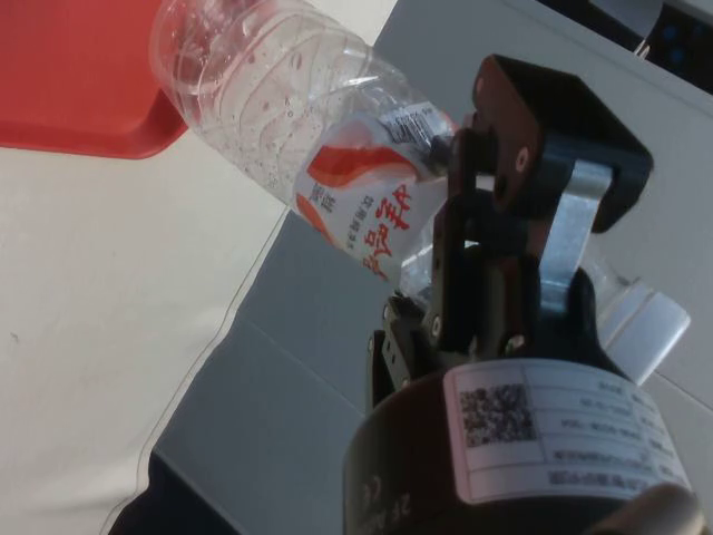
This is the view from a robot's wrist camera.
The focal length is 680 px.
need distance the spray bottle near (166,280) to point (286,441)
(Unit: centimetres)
No spray bottle in view
Depth of the tray from the viewer? (Unit: centimetres)
38.2 cm
How much distance separates the camera from point (64,216)? (Unit: centimetres)
44.7 cm
